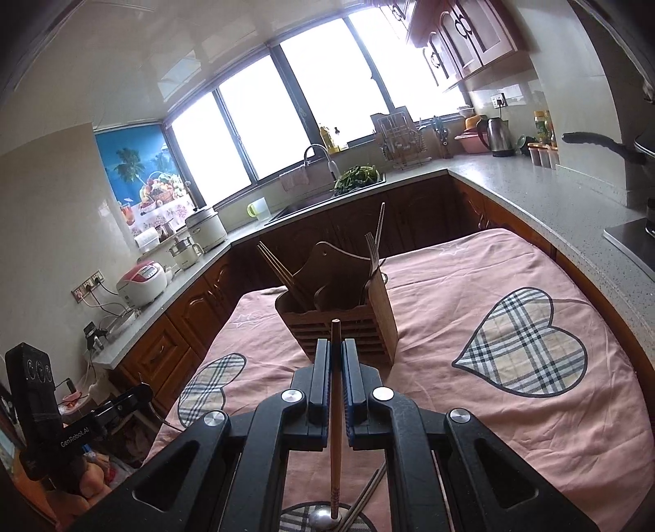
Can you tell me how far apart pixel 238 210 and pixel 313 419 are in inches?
89.65

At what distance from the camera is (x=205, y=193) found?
2.248 meters

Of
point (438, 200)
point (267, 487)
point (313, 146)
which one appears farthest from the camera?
point (313, 146)

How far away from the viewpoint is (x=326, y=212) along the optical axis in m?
1.391

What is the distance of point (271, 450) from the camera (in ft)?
0.179

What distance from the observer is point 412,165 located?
4.896 ft

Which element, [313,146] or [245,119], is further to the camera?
[245,119]

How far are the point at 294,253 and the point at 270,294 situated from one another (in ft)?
2.837

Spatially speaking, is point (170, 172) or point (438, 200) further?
point (170, 172)

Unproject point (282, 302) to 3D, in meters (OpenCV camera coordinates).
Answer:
(-0.076, 0.033, 0.374)

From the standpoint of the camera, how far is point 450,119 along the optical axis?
1.419m

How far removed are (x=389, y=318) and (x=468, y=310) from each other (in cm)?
14.2

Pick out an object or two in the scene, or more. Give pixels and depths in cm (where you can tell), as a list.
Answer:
- spoon (321, 518)
- wooden chopstick (336, 413)
- slatted wooden utensil holder (348, 323): 33.3 cm

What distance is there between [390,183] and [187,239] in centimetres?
135.4

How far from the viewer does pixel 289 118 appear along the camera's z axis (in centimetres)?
178.8

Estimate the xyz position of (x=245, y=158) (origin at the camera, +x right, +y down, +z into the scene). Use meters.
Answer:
(-0.798, -1.112, 1.997)

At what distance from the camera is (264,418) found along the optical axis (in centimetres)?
6.7

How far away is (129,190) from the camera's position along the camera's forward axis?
1.460 meters
